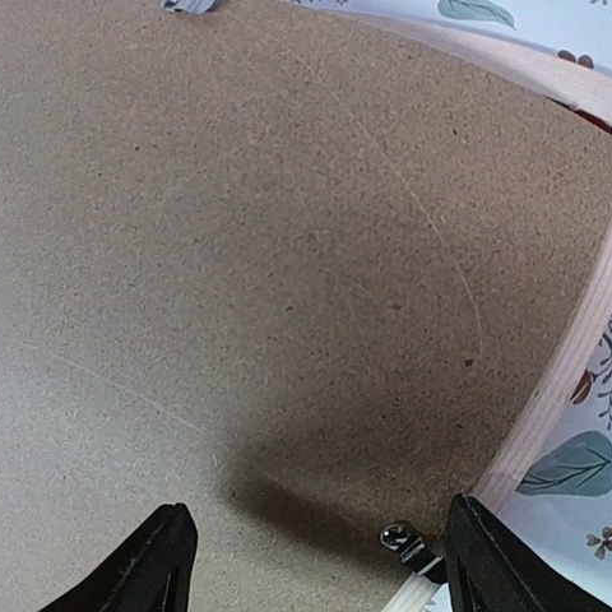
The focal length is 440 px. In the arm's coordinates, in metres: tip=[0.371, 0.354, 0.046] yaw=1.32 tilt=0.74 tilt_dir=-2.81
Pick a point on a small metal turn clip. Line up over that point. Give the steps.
Small metal turn clip: at (411, 546)
Going straight down, the gripper lands at: (331, 516)
Error right in the image ≈ 0.019 m
Error up in the image ≈ -0.009 m
Image right, in the arm's axes = (cos(yaw), sin(yaw)) = (cos(1.32), sin(1.32)) = (0.248, 0.969)
Image up, in the arm's axes = (-sin(yaw), cos(yaw)) = (-0.969, 0.248)
Move = error right × image right + error up × image up = 0.019 × (0.248, 0.969) + (-0.009) × (-0.969, 0.248) = (0.013, 0.016) m
New position = tip + move = (0.371, 0.354) + (0.013, 0.016) = (0.384, 0.370) m
Length of the move = √(0.013² + 0.016²) = 0.021 m
Lined up to begin with (within 0.02 m)? 0.021 ≥ 0.02, so no
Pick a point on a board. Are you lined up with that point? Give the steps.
Board: at (219, 255)
Going straight down, the gripper lands at: (331, 516)
Error right in the image ≈ -0.021 m
Error up in the image ≈ 0.067 m
Image right, in the arm's axes = (cos(yaw), sin(yaw)) = (cos(1.32), sin(1.32)) = (0.248, 0.969)
Image up, in the arm's axes = (-sin(yaw), cos(yaw)) = (-0.969, 0.248)
Move = error right × image right + error up × image up = -0.021 × (0.248, 0.969) + 0.067 × (-0.969, 0.248) = (-0.070, -0.004) m
New position = tip + move = (0.371, 0.354) + (-0.070, -0.004) = (0.301, 0.350) m
Length of the move = √((-0.070)² + (-0.004)²) = 0.070 m
Lined up (within 0.02 m)? 0.070 ≥ 0.02, so no
